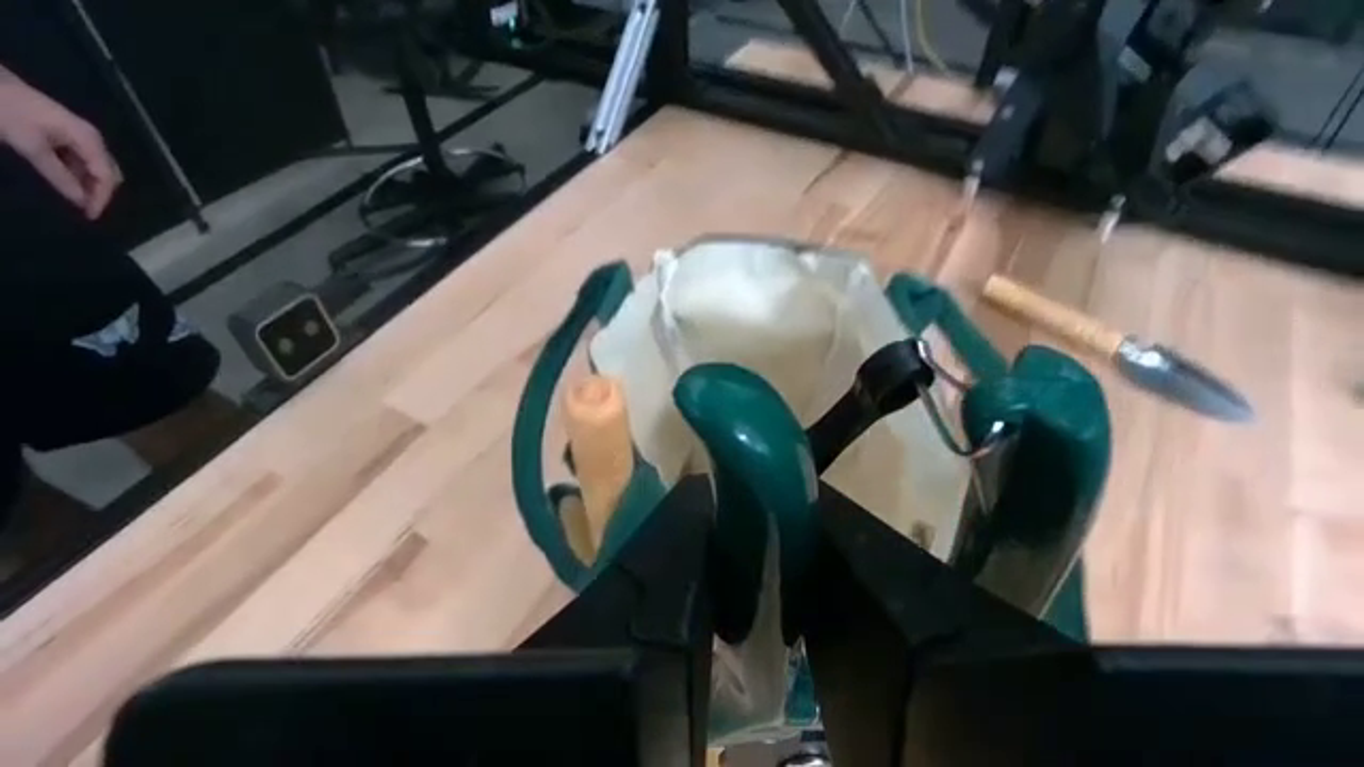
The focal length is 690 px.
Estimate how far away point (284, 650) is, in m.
0.322
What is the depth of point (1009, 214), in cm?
55.2
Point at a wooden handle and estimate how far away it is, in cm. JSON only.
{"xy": [1011, 297], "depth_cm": 46.8}
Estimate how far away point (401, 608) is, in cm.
33.6
